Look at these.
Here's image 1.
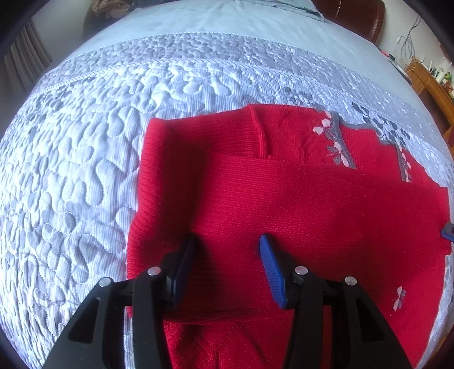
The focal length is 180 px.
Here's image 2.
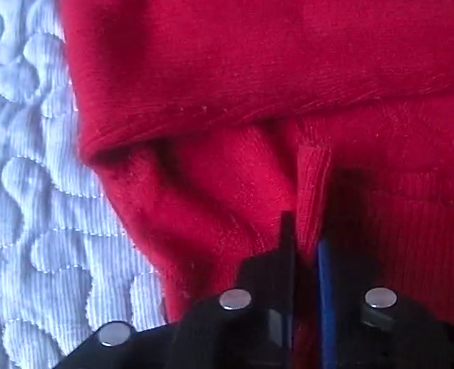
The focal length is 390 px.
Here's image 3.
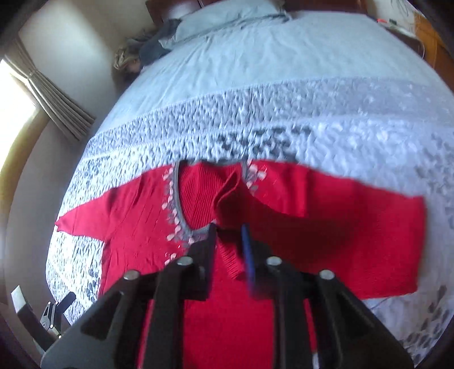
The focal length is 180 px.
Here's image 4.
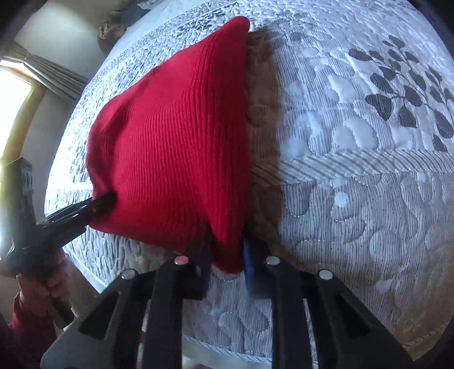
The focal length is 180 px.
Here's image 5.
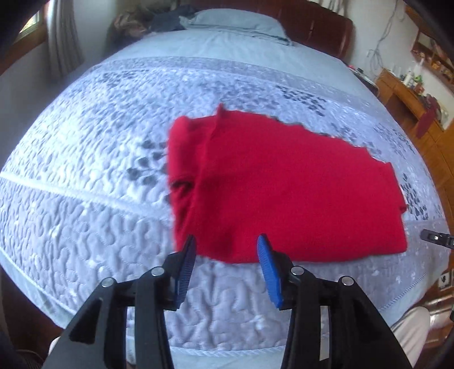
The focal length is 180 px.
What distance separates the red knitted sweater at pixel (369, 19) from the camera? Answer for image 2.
approx. 15.4 cm
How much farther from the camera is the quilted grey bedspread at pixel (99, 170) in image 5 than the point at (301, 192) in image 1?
9.1 cm
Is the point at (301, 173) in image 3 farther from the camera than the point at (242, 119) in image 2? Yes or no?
yes
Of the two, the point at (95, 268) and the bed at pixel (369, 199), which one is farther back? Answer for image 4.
the point at (95, 268)
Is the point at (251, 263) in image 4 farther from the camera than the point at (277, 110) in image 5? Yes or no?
no
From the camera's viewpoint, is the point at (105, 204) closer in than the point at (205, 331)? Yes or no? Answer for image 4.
no
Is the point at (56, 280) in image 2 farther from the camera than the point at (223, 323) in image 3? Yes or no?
no
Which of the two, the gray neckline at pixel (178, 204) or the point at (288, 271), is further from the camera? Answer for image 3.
the gray neckline at pixel (178, 204)
